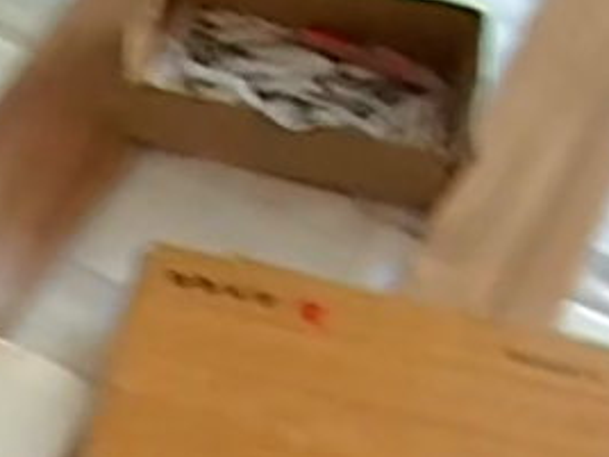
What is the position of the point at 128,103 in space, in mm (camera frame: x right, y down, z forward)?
(-93, -66, 666)

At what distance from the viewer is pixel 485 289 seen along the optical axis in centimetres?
64.5

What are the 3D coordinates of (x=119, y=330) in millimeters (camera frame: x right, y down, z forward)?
(-87, 48, 595)

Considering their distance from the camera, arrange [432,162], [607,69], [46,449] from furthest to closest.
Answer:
[607,69]
[432,162]
[46,449]

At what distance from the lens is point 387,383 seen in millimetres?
590

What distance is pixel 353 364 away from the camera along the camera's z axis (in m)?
0.592

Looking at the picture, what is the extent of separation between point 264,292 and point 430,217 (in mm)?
117

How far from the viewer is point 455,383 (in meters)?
0.594

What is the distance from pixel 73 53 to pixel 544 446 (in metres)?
0.312

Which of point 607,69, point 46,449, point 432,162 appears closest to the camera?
point 46,449

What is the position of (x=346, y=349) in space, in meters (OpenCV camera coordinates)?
(0.019, 0.056, 0.594)

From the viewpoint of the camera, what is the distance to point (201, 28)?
69.1 centimetres

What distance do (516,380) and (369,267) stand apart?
0.106 metres

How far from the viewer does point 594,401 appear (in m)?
0.587

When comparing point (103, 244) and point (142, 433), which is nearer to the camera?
point (142, 433)

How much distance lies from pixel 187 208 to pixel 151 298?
0.254ft

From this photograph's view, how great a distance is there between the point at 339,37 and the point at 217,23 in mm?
69

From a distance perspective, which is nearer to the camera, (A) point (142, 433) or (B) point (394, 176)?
(A) point (142, 433)

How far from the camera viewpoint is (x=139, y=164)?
2.182 feet

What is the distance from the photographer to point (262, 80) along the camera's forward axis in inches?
26.85

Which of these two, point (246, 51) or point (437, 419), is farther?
point (246, 51)

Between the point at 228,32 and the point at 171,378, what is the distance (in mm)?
216

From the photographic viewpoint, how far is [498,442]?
58.9 cm
